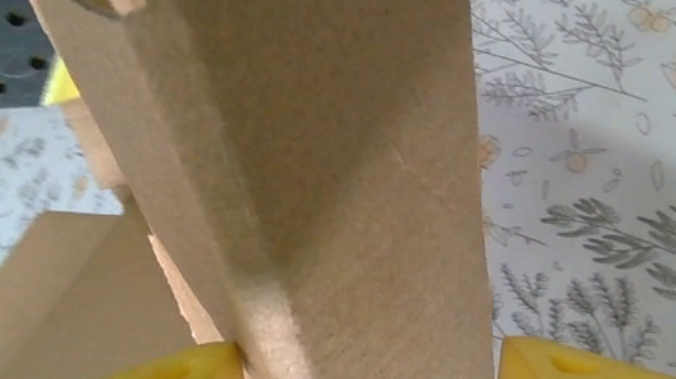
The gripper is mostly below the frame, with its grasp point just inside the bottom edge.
- I'm aiming for the cardboard located at 253,12: left or right from here?
- Left.
- how far is the cardboard located at 253,12 off the gripper line vertically in the hand cam
- 5.8 cm up.
